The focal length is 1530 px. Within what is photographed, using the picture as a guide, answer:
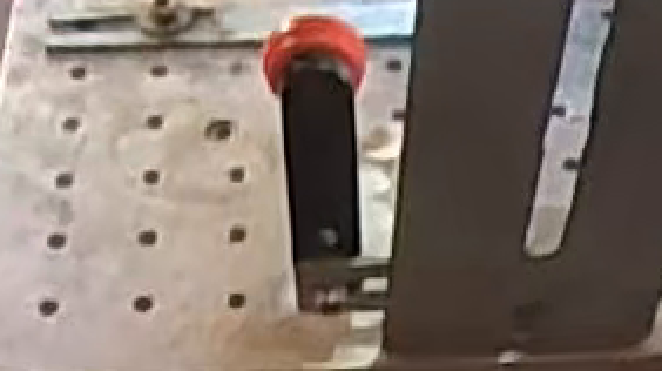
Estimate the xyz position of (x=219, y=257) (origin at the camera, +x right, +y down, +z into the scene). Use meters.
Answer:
(-0.031, 0.020, 0.429)

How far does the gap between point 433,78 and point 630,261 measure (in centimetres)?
8.2

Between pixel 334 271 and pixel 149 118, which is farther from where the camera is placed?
pixel 149 118

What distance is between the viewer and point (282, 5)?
0.51 meters

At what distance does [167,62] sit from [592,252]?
0.17m

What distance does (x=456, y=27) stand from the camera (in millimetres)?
327

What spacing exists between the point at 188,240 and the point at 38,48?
102mm

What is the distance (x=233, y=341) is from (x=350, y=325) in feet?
0.10

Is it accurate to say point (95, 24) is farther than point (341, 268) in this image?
Yes

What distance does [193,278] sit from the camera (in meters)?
0.42

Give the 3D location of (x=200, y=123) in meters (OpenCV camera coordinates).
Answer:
(-0.040, -0.019, 0.472)

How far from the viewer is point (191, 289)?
1.378ft

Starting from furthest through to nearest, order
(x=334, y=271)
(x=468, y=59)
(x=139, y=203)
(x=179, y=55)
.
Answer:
(x=179, y=55) → (x=139, y=203) → (x=334, y=271) → (x=468, y=59)

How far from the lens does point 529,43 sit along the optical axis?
1.087 feet

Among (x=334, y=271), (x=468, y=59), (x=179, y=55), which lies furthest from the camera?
(x=179, y=55)

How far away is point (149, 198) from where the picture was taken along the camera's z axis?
447mm

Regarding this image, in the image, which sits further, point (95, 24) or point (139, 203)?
point (95, 24)

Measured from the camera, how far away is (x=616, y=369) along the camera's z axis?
40.8cm

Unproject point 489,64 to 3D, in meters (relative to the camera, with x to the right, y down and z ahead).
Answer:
(0.035, -0.027, 0.335)

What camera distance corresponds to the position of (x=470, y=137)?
35.1cm

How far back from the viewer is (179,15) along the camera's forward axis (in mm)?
507

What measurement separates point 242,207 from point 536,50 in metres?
0.14

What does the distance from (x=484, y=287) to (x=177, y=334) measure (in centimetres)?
8.4
